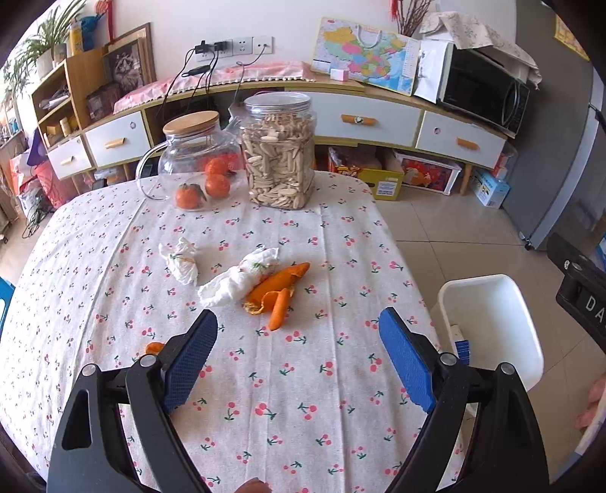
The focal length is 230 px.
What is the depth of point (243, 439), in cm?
14.4
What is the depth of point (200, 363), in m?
0.086
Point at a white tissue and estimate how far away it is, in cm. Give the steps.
Position in the image: (232, 284)
Opposite edges: (231, 266), (249, 292)
Span in pixels = √((249 − 231)² + (292 − 266)²) = 32 px
Physical span ≈ 3.1 cm
Distance = focal length × physical span / span in pixels = 230 × 3.1 / 32 = 22.3 cm
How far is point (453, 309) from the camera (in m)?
0.373
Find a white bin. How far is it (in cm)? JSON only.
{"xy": [489, 310], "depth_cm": 35.8}
